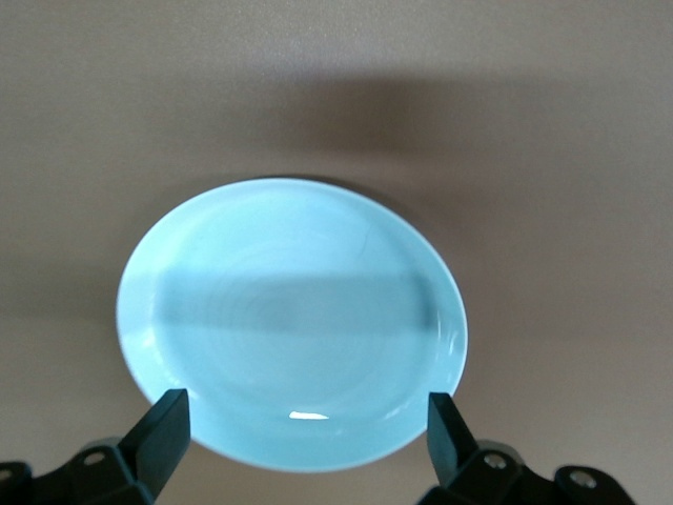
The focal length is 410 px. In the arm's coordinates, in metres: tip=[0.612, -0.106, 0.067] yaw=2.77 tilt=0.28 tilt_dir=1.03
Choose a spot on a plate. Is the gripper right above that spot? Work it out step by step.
Plate: pixel (289, 321)
Going straight down, the gripper lands at: (324, 313)
Gap right in the picture ≈ -0.019 m
Gap up in the picture ≈ -0.005 m
Picture right, in the arm's axes = (cos(yaw), sin(yaw)) = (cos(2.77), sin(2.77)) = (-0.932, 0.363)
Picture up, in the arm's axes = (-sin(yaw), cos(yaw)) = (-0.363, -0.932)
Move = gap right × picture right + gap up × picture up = -0.019 × (-0.932, 0.363) + (-0.005) × (-0.363, -0.932) = (0.020, -0.002) m
Goal = tip + move = (0.612, -0.106) + (0.020, -0.002) = (0.632, -0.108) m
Distance to move = √(0.020² + (-0.002)²) = 0.02010 m
Lined up (within 0.02 m)? 0.02010 ≥ 0.02, so no
